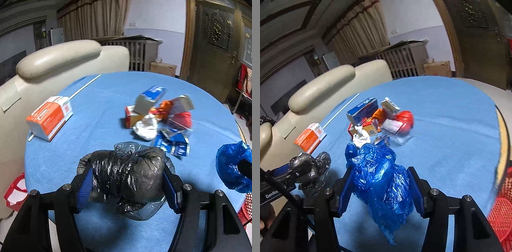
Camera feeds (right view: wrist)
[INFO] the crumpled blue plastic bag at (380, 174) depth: 4 inches
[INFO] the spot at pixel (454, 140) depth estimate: 10 inches
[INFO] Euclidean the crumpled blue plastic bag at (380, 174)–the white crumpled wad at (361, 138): 9 inches
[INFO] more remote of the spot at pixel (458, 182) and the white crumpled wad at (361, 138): The white crumpled wad at (361, 138)
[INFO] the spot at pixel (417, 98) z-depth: 18 inches
